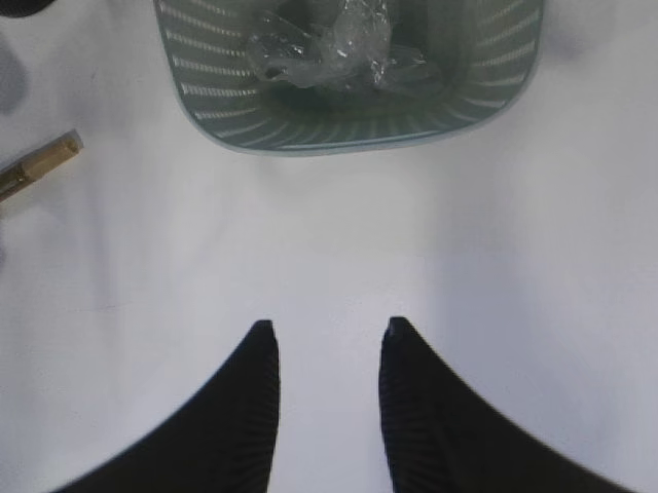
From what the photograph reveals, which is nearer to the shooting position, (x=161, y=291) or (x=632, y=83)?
(x=632, y=83)

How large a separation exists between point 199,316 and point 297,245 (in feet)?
0.26

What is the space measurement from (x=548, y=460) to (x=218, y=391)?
51mm

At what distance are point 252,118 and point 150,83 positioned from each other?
9.2cm

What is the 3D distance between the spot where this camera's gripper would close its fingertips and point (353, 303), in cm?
19.1

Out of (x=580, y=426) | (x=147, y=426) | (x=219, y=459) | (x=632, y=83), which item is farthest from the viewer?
(x=147, y=426)

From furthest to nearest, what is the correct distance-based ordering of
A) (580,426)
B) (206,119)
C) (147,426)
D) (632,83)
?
(147,426)
(580,426)
(632,83)
(206,119)

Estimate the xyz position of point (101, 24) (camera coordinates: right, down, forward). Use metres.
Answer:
(-0.137, -0.121, 0.302)

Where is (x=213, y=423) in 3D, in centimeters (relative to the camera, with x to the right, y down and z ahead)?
(-1.8, 2.9, 7.6)

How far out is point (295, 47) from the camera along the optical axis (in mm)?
247

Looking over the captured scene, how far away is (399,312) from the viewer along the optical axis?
0.31m

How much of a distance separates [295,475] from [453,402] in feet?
0.95

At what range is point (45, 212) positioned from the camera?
327mm

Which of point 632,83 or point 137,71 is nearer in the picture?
point 632,83

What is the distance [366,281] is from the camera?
30.6 centimetres

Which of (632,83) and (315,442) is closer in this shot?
(632,83)

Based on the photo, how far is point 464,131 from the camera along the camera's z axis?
0.656 ft

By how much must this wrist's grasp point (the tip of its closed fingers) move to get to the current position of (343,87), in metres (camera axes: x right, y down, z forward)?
(0.008, -0.099, 0.146)

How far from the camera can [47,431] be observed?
0.35 metres

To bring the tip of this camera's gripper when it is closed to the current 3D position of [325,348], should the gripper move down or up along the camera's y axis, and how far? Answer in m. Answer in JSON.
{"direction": "down", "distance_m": 0.051}

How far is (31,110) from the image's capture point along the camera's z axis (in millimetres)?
317

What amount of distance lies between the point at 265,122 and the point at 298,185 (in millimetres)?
54

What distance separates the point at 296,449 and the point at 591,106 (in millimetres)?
272

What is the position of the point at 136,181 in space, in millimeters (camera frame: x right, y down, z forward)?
(-122, -29, 315)

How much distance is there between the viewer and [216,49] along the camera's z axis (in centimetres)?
24.8

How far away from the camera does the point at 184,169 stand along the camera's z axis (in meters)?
0.31

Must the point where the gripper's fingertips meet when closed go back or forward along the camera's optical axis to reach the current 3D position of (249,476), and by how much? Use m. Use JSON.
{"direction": "back", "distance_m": 0.038}
